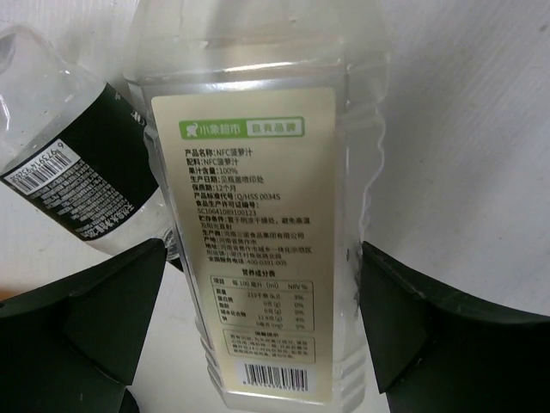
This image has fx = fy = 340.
Estimate depth: the dark-labelled bottle located at (82, 176). Report lengths in centimetres. Answer: 13.1 cm
Is the dark-labelled bottle located at (82, 176) positioned to the left or right of the gripper in this frame? Answer: left
Give me the range from the camera to the white printed label located at (259, 224). Report lengths in centimetres. Answer: 10.8 cm
